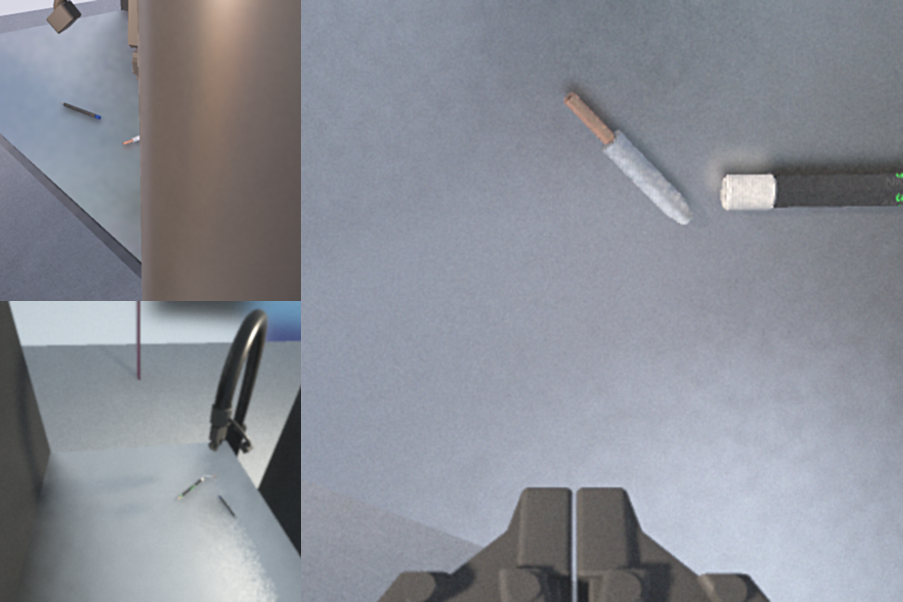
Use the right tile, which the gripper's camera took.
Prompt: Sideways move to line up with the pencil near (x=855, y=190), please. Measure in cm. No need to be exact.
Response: Around 8 cm right.

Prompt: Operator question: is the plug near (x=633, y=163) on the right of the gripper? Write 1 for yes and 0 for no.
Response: 1

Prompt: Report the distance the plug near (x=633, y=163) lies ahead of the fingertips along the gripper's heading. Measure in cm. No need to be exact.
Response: Looks like 11 cm.

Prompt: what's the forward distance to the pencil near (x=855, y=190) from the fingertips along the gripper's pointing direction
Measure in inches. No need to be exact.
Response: 4 in or so.

